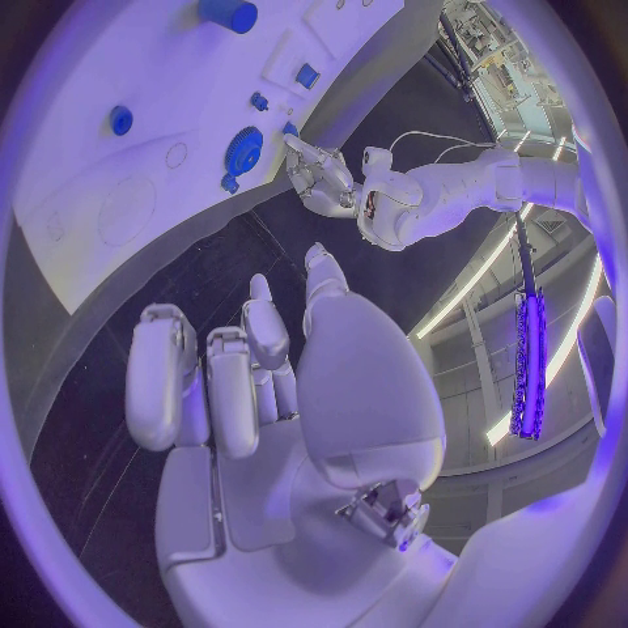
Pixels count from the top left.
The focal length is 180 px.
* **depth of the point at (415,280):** 1.07 meters
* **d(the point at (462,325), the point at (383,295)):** 2.48 meters
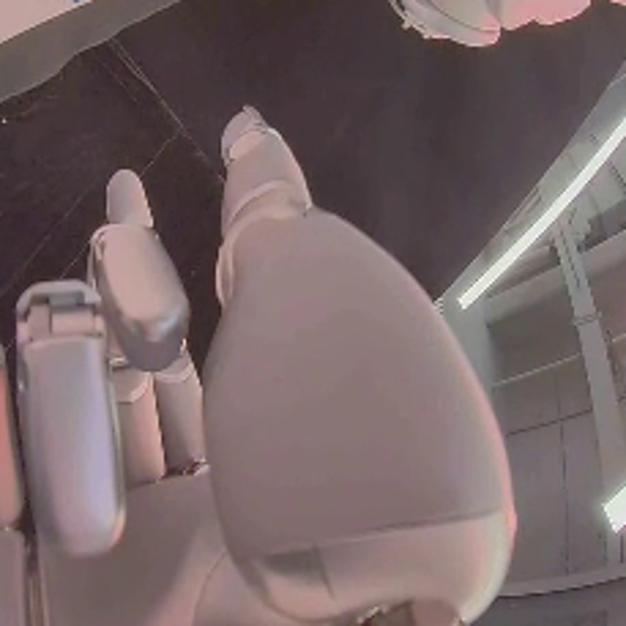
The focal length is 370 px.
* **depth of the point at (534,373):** 2.84 meters
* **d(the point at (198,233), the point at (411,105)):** 0.70 meters
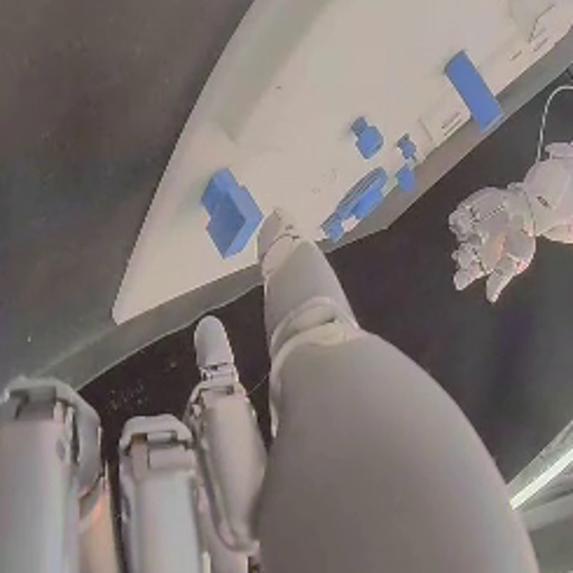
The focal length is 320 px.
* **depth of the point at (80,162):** 0.08 meters
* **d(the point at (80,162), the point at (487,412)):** 1.36 meters
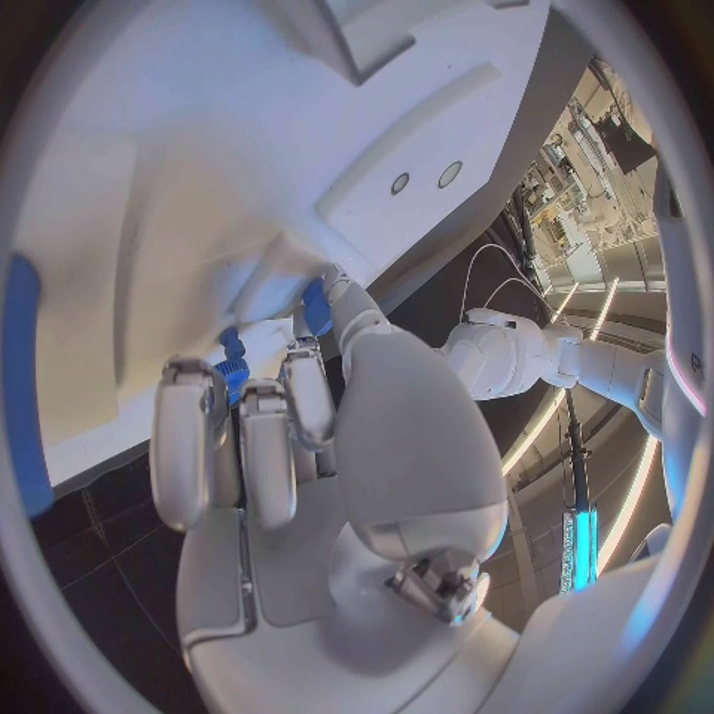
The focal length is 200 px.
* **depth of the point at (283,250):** 0.09 meters
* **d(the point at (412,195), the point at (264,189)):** 0.09 meters
